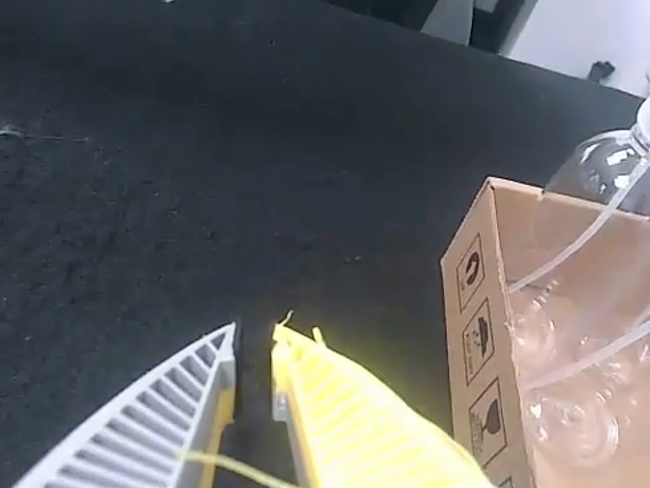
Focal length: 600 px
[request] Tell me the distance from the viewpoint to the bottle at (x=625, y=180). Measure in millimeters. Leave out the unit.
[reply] 192
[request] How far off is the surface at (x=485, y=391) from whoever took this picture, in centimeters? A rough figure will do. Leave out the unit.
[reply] 20
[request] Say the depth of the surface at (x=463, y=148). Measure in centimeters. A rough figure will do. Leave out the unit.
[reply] 33
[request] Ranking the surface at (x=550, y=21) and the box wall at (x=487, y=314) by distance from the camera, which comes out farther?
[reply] surface at (x=550, y=21)
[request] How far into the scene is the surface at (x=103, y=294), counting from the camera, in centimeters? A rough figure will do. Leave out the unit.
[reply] 22
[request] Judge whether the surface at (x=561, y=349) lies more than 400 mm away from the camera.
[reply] No.
